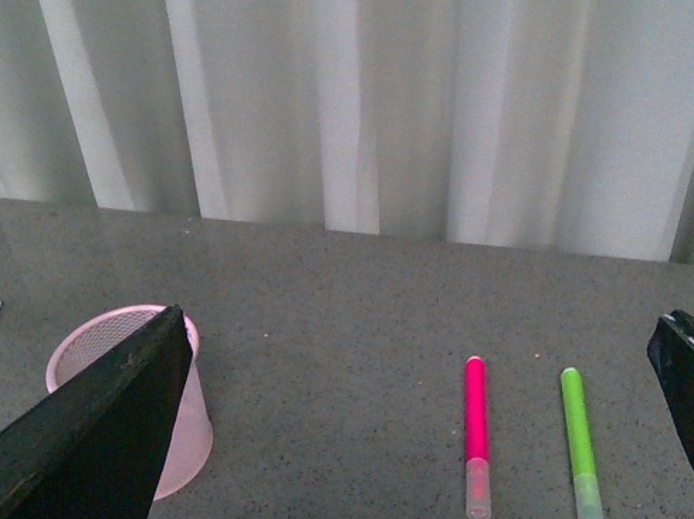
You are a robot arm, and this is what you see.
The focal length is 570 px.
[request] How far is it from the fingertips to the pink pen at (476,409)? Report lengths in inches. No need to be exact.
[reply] approximately 14 in
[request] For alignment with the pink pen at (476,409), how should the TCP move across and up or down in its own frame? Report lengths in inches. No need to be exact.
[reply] 3 in to the right; 11 in down
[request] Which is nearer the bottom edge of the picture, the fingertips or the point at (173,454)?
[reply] the point at (173,454)
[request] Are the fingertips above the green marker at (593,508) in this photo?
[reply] yes
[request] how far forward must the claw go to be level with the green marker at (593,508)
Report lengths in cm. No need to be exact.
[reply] approximately 13 cm
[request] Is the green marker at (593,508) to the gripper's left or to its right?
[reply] right
